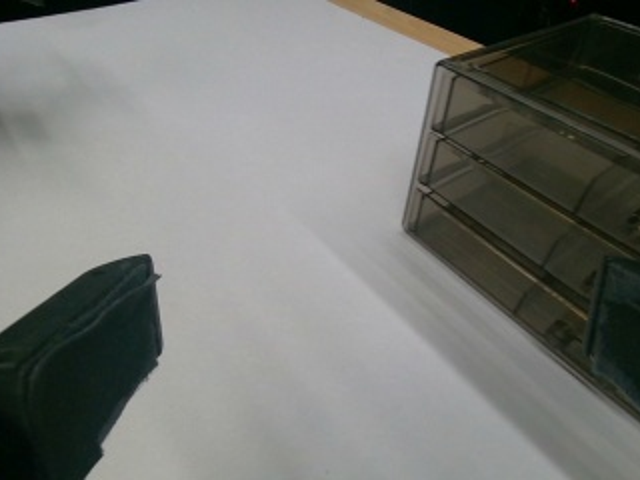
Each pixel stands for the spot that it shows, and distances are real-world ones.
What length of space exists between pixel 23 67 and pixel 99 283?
45.4 centimetres

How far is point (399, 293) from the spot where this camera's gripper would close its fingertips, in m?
0.124

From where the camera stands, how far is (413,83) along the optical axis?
40.3 centimetres

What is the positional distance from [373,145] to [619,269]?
264 millimetres

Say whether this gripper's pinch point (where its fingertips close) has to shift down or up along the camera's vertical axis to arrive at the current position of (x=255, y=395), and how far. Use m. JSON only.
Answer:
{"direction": "down", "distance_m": 0.061}

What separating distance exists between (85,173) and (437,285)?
246mm

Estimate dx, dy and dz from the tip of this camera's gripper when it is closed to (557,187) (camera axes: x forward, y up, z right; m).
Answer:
(0.060, 0.028, 0.083)

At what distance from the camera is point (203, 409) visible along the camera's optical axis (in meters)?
0.187

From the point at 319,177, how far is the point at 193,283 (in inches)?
4.54

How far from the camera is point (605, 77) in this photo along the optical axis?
23.9 cm

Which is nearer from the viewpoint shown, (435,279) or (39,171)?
(435,279)

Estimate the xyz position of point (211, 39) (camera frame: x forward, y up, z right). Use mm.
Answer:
(471, 217, -117)

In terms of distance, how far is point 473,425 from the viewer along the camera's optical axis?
0.181m

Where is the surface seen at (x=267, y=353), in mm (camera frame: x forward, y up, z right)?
(206, -53, -25)

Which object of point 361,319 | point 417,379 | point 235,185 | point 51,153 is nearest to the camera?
point 417,379

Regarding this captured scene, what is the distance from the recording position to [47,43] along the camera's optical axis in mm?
459

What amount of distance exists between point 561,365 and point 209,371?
0.539 ft

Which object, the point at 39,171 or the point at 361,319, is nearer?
the point at 361,319

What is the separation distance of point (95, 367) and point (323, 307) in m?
0.161

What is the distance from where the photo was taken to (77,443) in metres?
0.063

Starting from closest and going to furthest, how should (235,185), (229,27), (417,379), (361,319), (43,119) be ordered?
(417,379)
(361,319)
(235,185)
(43,119)
(229,27)

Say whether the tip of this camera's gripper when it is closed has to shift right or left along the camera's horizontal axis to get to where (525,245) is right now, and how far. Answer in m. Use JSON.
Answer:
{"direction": "right", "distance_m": 0.081}

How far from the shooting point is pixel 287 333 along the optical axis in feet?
0.699

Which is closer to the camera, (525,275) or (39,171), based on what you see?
(525,275)

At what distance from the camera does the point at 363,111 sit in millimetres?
364

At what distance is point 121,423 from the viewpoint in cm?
18.2

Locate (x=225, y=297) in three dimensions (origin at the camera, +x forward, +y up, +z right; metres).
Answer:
(0.229, -0.030, -0.049)
